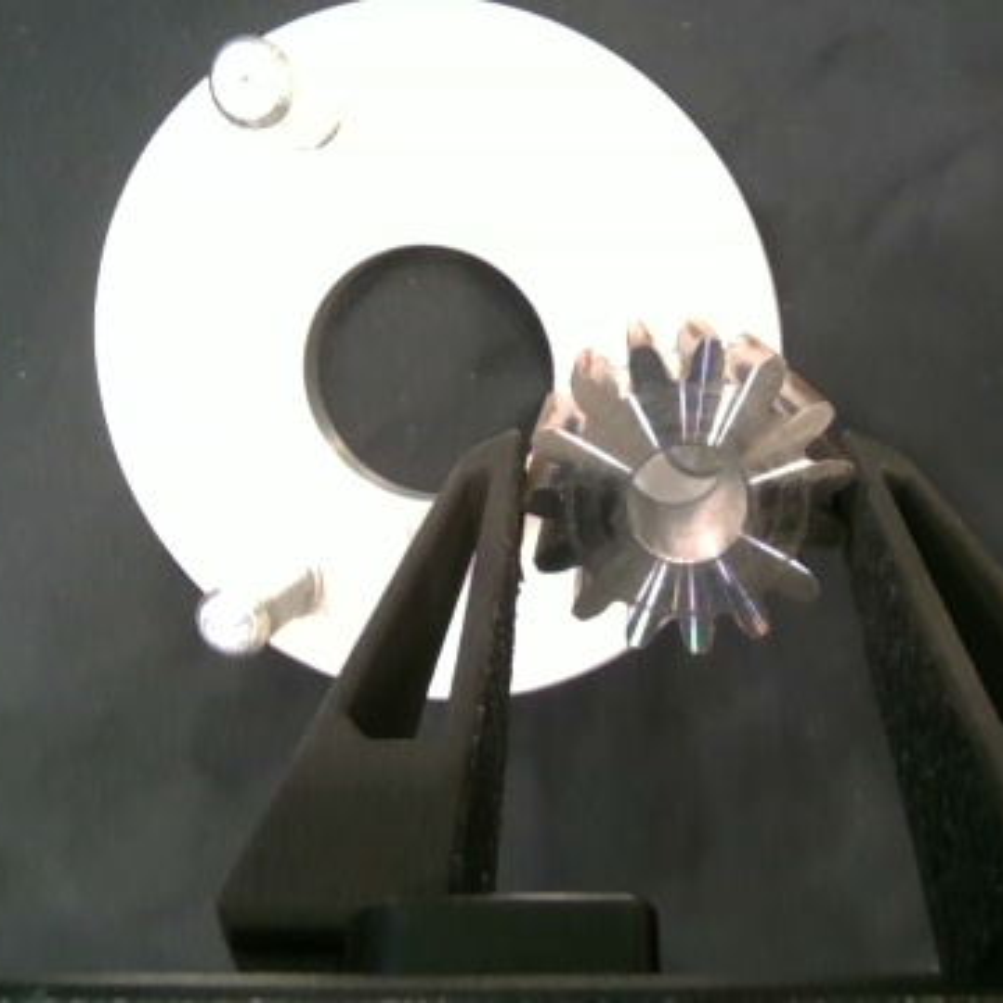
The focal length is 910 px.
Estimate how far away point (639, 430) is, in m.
0.111
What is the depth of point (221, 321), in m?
0.182
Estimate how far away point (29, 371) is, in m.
0.196
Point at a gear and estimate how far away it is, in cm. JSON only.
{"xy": [678, 477], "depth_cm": 11.1}
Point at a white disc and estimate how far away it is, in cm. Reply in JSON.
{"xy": [511, 154], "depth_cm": 16.9}
